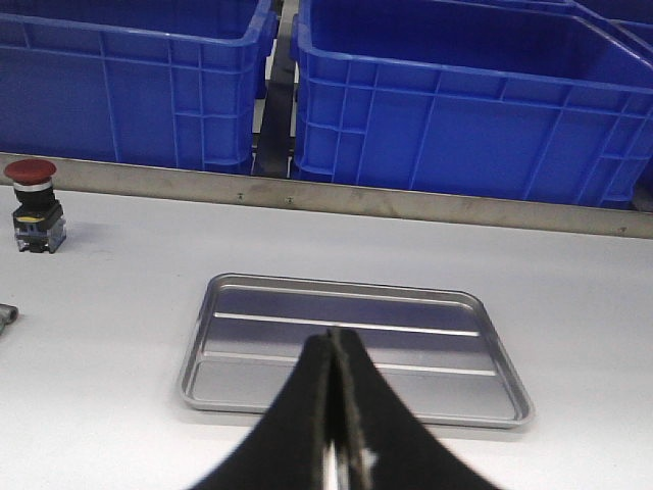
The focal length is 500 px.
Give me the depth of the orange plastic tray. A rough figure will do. I'd need a view that shows the orange plastic tray, and this one doesn't.
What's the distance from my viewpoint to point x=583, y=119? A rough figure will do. around 21in
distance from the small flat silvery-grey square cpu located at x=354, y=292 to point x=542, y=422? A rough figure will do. I'd need a view that shows the small flat silvery-grey square cpu, and this one doesn't.
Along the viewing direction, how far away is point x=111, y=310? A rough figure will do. around 16in
